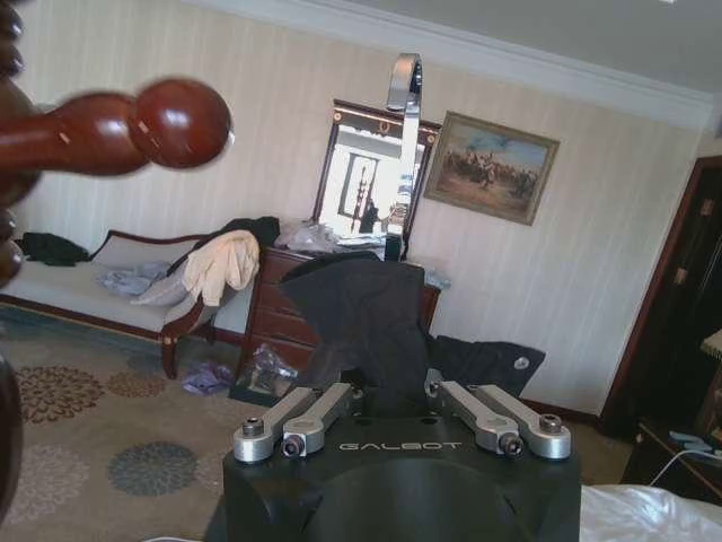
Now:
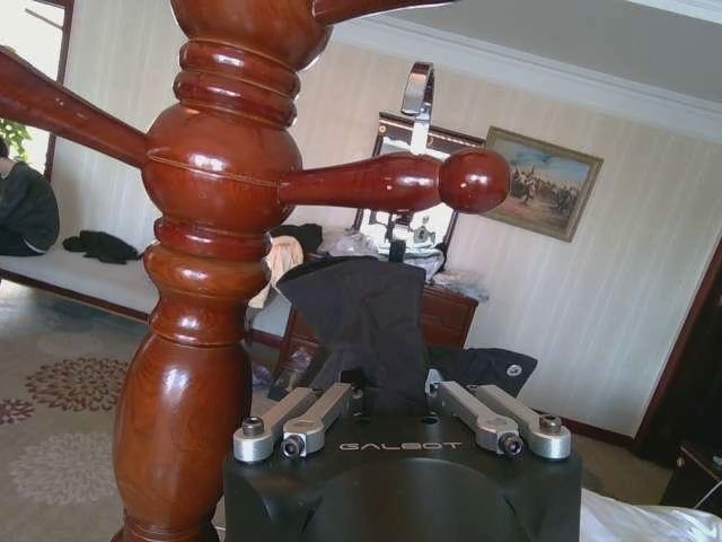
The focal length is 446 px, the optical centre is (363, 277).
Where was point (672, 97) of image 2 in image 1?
[625, 78]
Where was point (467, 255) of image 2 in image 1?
[429, 242]
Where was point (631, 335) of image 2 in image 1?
[593, 316]
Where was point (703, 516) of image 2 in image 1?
[657, 492]
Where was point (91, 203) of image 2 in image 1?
[35, 203]
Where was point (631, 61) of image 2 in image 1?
[582, 42]
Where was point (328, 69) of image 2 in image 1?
[279, 55]
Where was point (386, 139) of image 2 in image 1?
[342, 127]
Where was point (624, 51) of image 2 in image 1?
[575, 31]
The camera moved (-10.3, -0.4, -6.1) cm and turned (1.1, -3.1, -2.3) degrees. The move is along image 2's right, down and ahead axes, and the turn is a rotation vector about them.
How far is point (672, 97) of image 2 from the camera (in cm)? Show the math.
Same point in image 1: (625, 78)
Lens distortion: small
Corrected for the turn = (625, 78) rotated by (-1.1, 3.1, 2.3) degrees = (664, 93)
Shift in x = 664 - 672 = -8 px, too small to triangulate
Depth by eye ≈ 301.4 cm
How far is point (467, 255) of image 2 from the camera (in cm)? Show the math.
Same point in image 1: (429, 242)
Lens distortion: small
Corrected for the turn = (429, 242) rotated by (-1.1, 3.1, 2.3) degrees = (455, 253)
Shift in x = 455 - 467 = -12 px
Pixels from centre = 455 - 363 = 92 px
Depth = (focal length · move right - pixels from centre · move ahead) / shift = (446 · (-10.3) - 92 · (-6.1)) / (-12) = (-4593.8 - (-561.2)) / (-12) = -4032.6 / (-12) = 336.1 cm
